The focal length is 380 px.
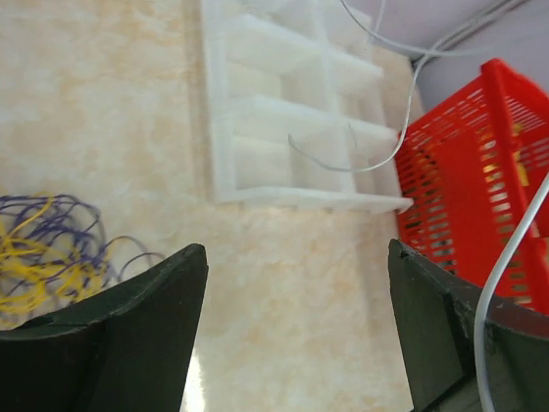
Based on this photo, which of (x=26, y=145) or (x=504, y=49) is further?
(x=504, y=49)

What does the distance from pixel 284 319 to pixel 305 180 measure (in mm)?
206

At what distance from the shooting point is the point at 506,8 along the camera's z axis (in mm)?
780

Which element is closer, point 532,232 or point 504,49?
point 532,232

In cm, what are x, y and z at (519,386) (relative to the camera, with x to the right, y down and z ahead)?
(3.9, 2.9, 5.9)

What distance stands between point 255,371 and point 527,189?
2.180 ft

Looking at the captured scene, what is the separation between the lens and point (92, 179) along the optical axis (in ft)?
1.37

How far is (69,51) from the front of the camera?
44.0 centimetres

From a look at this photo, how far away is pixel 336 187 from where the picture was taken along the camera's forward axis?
53.2cm

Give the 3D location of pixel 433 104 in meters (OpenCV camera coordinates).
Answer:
(0.397, -0.253, 0.930)

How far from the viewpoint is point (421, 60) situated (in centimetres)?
94.8

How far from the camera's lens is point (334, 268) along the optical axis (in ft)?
1.91

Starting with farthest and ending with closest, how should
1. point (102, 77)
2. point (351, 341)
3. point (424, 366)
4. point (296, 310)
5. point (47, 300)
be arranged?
point (351, 341) → point (296, 310) → point (102, 77) → point (47, 300) → point (424, 366)

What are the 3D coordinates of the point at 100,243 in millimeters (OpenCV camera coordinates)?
(-180, 39, 404)

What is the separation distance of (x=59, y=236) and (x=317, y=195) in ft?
0.95

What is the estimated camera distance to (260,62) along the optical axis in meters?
0.58

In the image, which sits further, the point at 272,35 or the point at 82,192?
the point at 272,35

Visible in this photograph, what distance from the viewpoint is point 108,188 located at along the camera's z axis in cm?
42.4

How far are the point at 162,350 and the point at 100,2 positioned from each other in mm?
511

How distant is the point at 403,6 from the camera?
0.76 meters

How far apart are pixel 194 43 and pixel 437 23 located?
585mm

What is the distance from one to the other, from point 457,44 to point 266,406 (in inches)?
34.61

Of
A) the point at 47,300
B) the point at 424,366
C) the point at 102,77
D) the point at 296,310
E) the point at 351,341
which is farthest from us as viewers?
the point at 351,341
